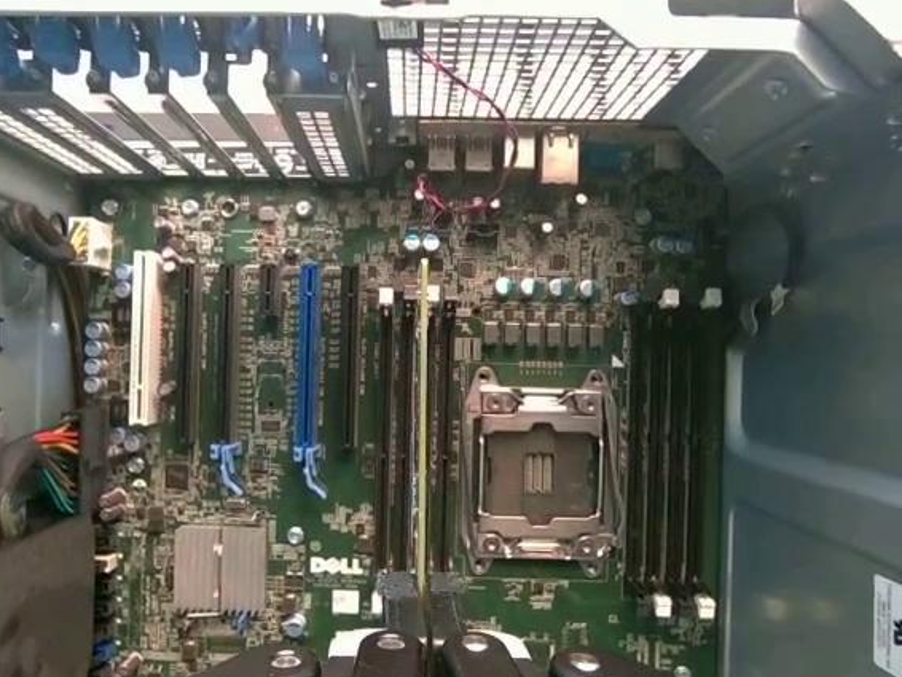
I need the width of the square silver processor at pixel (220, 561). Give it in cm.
About 4.5 cm.

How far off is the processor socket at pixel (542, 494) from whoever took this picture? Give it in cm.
About 31.2 cm.

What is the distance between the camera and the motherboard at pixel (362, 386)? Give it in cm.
About 31.8 cm.

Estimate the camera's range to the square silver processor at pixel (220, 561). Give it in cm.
About 31.1 cm.

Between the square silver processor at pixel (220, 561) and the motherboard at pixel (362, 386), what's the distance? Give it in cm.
About 11.2 cm.

